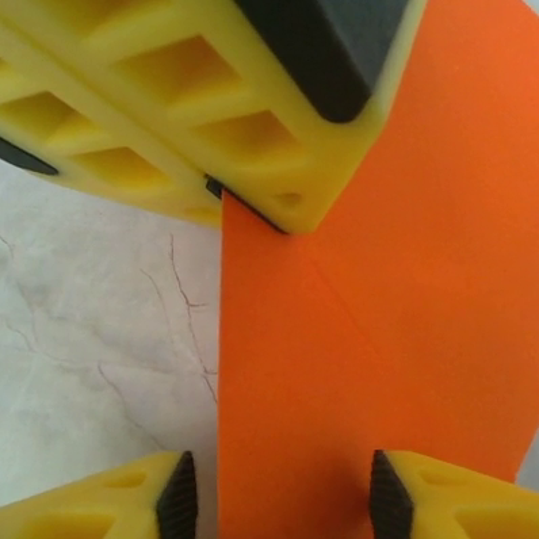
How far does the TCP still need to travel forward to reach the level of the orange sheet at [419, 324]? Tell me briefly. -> Close to 3.0 centimeters.
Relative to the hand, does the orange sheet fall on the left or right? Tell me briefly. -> My answer: right.
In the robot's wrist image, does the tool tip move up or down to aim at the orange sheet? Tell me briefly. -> Looks like up.
